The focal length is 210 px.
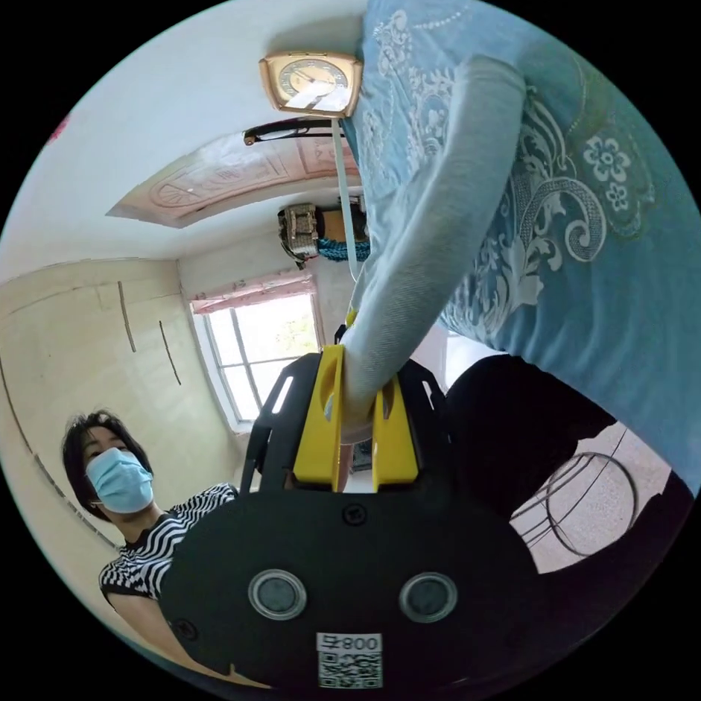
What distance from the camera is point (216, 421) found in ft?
10.51

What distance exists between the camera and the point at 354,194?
1696 millimetres

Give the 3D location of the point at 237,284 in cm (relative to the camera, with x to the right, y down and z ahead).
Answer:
(-160.5, -93.1, 264.9)

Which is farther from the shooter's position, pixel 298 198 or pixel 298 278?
pixel 298 278

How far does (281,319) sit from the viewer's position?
3036 mm

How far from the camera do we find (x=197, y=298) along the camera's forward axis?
2.64 m

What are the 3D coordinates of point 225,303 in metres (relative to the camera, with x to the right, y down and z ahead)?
(-1.838, -0.694, 2.729)

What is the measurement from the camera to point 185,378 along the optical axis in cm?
266.8

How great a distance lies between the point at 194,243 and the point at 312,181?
1714 mm

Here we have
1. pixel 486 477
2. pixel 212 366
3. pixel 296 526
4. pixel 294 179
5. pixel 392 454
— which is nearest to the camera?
pixel 296 526

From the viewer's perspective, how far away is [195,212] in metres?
1.43

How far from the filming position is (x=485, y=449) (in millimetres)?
172

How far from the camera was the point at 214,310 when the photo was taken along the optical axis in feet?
8.90

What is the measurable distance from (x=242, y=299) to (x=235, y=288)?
193mm

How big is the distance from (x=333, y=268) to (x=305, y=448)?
282.5cm

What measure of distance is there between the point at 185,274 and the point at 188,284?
158 millimetres

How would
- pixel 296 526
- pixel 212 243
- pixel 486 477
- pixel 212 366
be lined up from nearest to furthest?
pixel 296 526, pixel 486 477, pixel 212 243, pixel 212 366

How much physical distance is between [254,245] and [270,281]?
21.92 inches

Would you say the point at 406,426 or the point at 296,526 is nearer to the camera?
the point at 296,526

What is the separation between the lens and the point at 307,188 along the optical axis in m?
1.50

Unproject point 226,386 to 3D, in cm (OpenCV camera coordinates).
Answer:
(-228.7, 64.4, 345.5)

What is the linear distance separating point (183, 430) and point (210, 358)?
50.94 inches

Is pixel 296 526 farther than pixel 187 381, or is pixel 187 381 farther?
pixel 187 381
